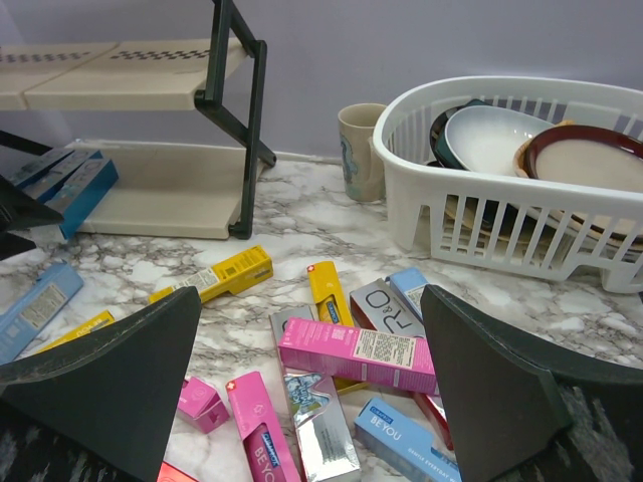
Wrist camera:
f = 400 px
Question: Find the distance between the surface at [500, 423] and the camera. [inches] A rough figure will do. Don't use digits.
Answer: Three inches.

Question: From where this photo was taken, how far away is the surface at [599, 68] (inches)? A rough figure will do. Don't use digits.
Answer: Twenty-four inches.

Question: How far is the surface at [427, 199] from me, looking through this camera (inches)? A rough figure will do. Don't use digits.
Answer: Nineteen inches.

